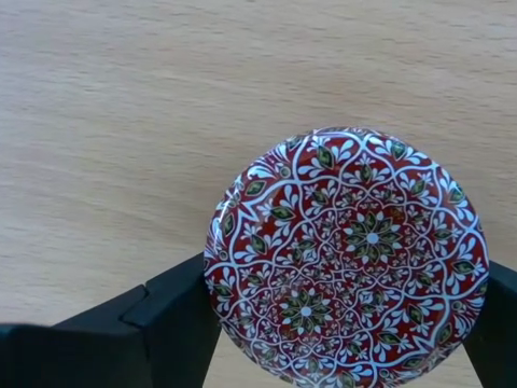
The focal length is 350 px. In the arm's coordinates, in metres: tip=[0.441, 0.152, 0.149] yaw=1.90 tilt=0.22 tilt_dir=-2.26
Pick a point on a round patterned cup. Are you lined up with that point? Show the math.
Round patterned cup: at (348, 253)
Going straight down, the gripper lands at: (334, 258)
Gap right in the picture: about 0.004 m
Gap up in the picture: about 0.014 m
Picture right, in the arm's axes = (cos(yaw), sin(yaw)) = (cos(1.90), sin(1.90)) = (-0.323, 0.946)
Picture up, in the arm's axes = (-sin(yaw), cos(yaw)) = (-0.946, -0.323)
Move = gap right * picture right + gap up * picture up = 0.004 * (-0.323, 0.946) + 0.014 * (-0.946, -0.323) = (-0.015, -0.001) m
New position = tip + move = (0.441, 0.152) + (-0.015, -0.001) = (0.426, 0.151) m
Length of the move = sqrt((-0.015)^2 + (-0.001)^2) = 0.015 m
Lined up (within 0.02 m)? 0.015 < 0.02, so yes
